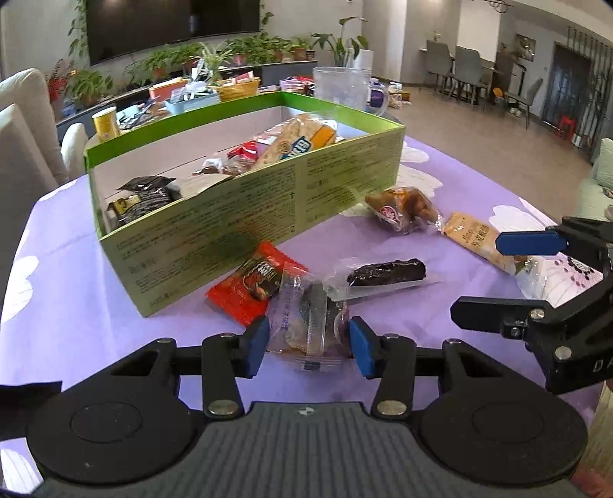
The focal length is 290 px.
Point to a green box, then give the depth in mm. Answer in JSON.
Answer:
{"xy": [267, 199], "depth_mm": 185}

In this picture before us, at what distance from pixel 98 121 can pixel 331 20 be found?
291.5cm

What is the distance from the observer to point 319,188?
0.699 ft

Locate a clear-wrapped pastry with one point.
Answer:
[310,326]

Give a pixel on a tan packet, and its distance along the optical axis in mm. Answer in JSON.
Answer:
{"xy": [475, 238], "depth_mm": 216}

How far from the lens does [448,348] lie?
8.7 centimetres

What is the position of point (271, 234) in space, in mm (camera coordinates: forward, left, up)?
(206, 25, 17)

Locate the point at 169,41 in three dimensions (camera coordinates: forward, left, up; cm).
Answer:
(164.7, 111.5, 177.6)

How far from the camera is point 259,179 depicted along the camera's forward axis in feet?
0.559

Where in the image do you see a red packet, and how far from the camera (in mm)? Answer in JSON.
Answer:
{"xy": [252, 283], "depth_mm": 171}

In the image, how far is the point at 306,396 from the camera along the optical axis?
0.440 feet

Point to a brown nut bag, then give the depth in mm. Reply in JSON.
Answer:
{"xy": [402, 208], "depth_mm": 213}

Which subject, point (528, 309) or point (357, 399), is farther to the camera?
point (357, 399)

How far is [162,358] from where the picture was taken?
80 millimetres

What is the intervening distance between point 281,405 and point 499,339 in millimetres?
164

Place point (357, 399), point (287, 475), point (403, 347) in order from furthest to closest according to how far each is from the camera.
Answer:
point (357, 399), point (403, 347), point (287, 475)

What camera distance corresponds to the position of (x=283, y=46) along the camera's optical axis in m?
2.180

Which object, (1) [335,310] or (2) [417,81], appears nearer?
(1) [335,310]

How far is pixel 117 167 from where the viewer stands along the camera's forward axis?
0.860 ft

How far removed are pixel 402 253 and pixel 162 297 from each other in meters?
0.174

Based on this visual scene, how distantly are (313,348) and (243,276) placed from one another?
68 millimetres

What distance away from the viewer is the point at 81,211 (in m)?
0.257
